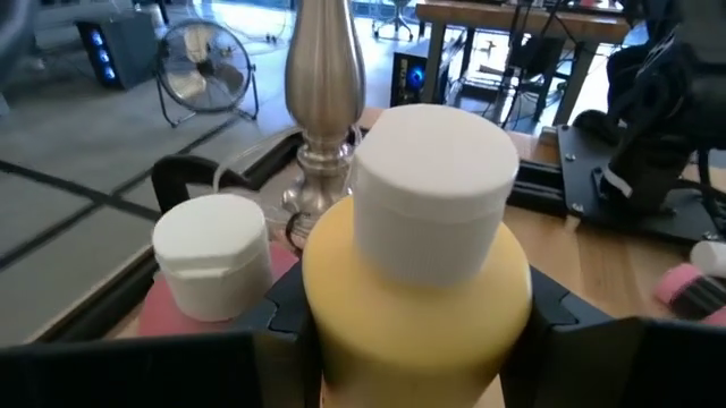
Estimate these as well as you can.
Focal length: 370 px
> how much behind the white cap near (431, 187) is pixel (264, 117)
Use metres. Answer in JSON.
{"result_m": 2.43}
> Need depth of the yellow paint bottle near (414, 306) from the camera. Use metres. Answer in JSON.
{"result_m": 0.07}
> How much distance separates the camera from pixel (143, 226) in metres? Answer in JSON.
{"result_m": 1.58}
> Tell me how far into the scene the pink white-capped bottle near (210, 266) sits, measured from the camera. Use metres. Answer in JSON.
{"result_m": 0.09}
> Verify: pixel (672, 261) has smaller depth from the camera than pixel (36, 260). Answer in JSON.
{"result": true}
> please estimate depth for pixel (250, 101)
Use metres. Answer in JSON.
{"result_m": 2.63}
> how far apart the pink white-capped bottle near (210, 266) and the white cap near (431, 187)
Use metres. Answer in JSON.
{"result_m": 0.06}
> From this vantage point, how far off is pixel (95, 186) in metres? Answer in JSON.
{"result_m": 1.81}
